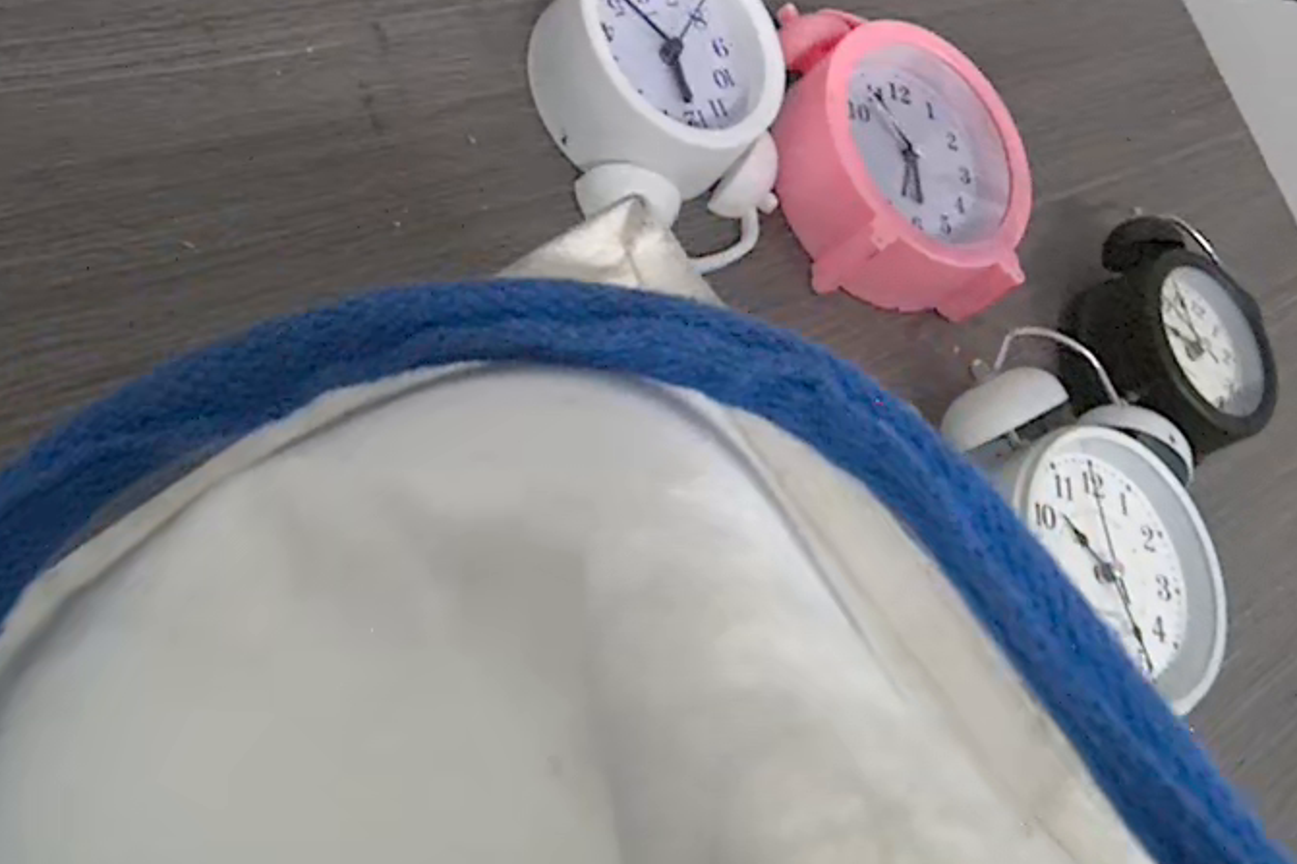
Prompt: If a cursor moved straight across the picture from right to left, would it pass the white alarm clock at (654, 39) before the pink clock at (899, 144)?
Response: no

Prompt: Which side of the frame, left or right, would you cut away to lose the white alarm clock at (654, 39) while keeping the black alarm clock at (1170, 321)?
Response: left

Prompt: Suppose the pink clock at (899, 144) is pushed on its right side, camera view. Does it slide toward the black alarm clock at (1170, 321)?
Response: no

